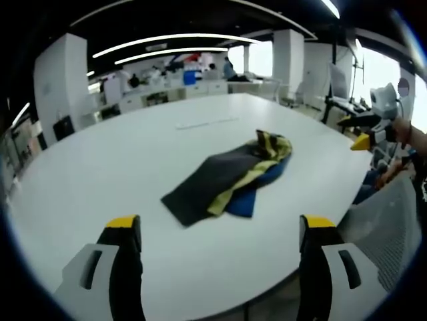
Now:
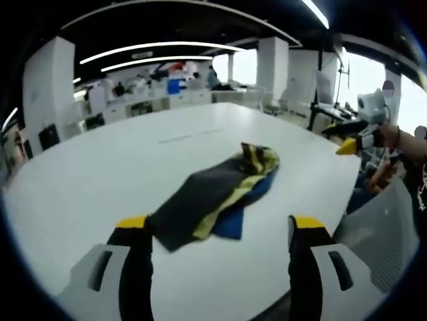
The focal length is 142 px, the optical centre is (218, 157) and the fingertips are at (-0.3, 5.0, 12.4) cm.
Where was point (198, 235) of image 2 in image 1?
[212, 211]
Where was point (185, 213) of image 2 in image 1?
[201, 191]
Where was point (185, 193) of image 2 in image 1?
[201, 174]
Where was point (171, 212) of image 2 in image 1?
[188, 191]
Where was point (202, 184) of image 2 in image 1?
[218, 165]
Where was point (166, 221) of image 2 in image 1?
[182, 198]
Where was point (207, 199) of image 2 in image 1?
[222, 179]
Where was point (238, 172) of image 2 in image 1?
[253, 157]
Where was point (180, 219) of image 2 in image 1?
[196, 197]
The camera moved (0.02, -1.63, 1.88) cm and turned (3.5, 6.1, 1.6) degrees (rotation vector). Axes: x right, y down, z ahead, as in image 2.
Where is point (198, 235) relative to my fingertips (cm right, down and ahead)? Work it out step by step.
In image 1: (212, 211)
Lens distortion: too large to triangulate
Depth: about 20.0 cm
Right of the camera: about -3.2 cm
Down from the camera: about 12.3 cm
Offset = (right, down, depth) - fingertips = (-3.2, 12.3, 20.0) - (-0.3, 5.0, 12.4) = (-2.9, 7.3, 7.6) cm
Between the fingers? no
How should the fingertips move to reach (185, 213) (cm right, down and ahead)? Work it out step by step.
In image 1: (201, 191)
Lens distortion: too large to triangulate
Depth: about 22.1 cm
Right of the camera: about -5.5 cm
Down from the camera: about 9.3 cm
Offset = (right, down, depth) - fingertips = (-5.5, 9.3, 22.1) - (-0.3, 5.0, 12.4) = (-5.2, 4.3, 9.7) cm
Between the fingers? no
